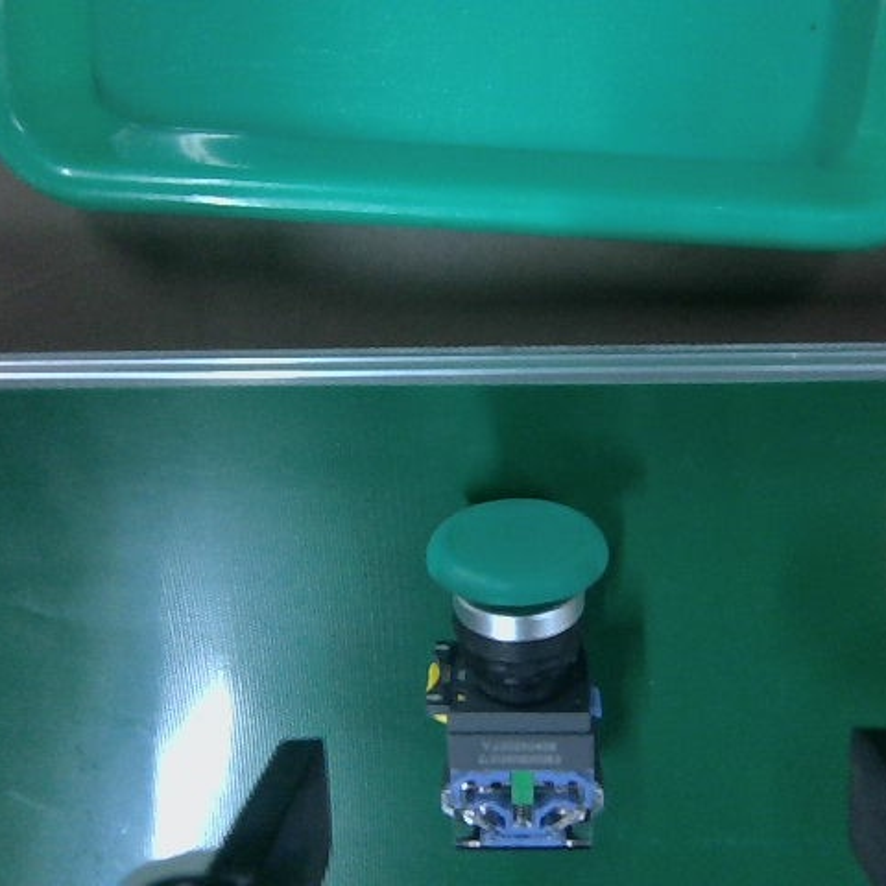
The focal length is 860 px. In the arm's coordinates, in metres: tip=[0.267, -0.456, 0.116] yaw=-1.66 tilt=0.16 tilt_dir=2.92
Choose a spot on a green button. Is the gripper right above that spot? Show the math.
Green button: at (512, 552)
Where the gripper would land: (574, 663)
Gap right in the picture: about -0.013 m
Gap up in the picture: about 0.026 m
Picture right, in the arm's axes = (cos(yaw), sin(yaw)) = (cos(-1.66), sin(-1.66)) = (-0.089, -0.996)
Picture up, in the arm's axes = (-sin(yaw), cos(yaw)) = (0.996, -0.089)
Move = gap right * picture right + gap up * picture up = -0.013 * (-0.089, -0.996) + 0.026 * (0.996, -0.089) = (0.027, 0.011) m
New position = tip + move = (0.267, -0.456) + (0.027, 0.011) = (0.294, -0.445) m
Length of the move = sqrt(0.027^2 + 0.011^2) = 0.029 m
Lined up (within 0.02 m)? 0.029 >= 0.02, so no
